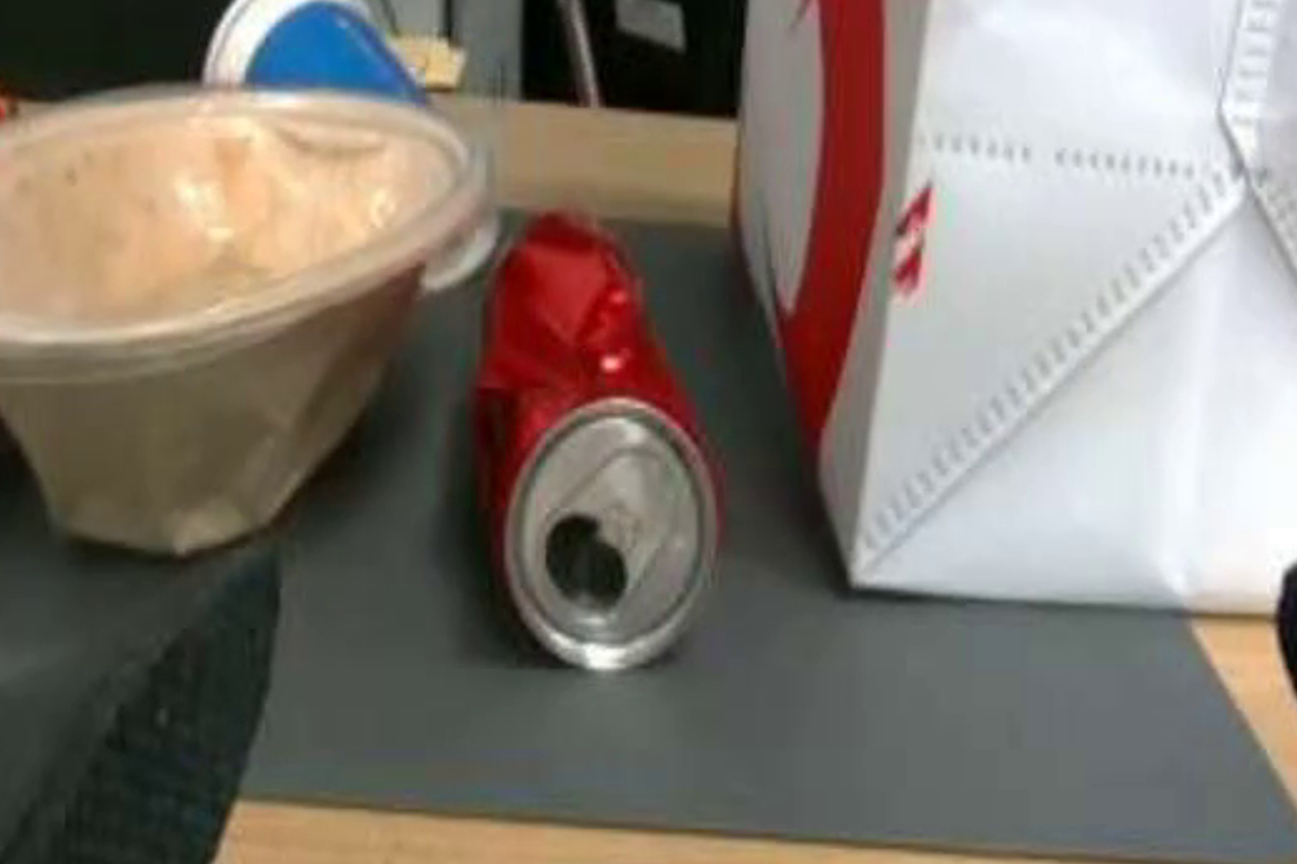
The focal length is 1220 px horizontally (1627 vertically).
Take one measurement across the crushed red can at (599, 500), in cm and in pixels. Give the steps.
Real size ~ 13.4 cm
Edges: (529, 228), (641, 662)
Size in pixels = sqrt((641 - 529)**2 + (662 - 228)**2) = 448 px
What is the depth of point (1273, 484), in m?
0.350
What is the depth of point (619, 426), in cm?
30.1
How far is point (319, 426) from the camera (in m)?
0.353
